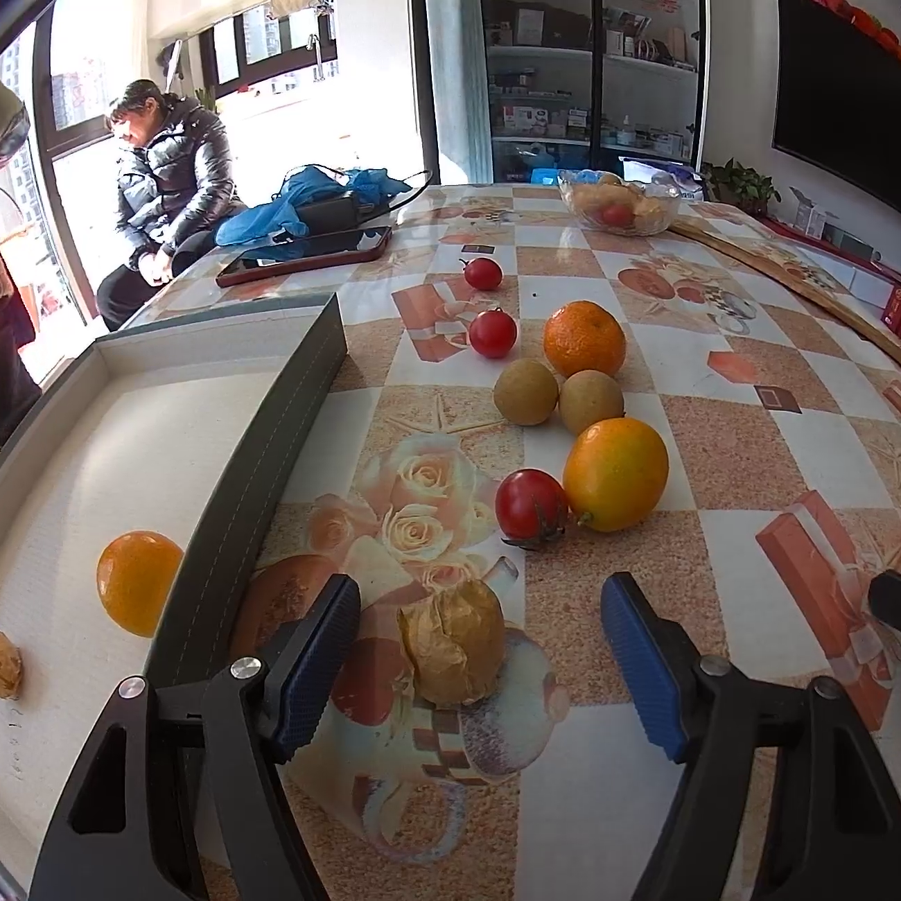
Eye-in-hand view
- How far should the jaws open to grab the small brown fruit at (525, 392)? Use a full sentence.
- The width across the small brown fruit at (525, 392) works out to 0.024 metres.
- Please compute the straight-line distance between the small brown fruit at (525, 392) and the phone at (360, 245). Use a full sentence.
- In the real scene, the small brown fruit at (525, 392) and the phone at (360, 245) are separated by 0.255 metres, point to point.
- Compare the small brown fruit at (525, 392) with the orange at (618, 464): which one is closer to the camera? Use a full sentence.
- Of the small brown fruit at (525, 392) and the orange at (618, 464), the lower depth value goes to the orange.
